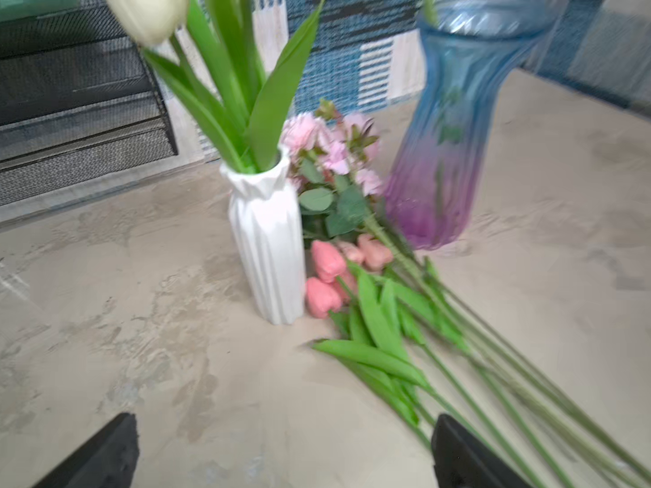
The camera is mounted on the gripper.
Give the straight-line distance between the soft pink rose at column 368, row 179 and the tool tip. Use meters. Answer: That's about 0.370m.
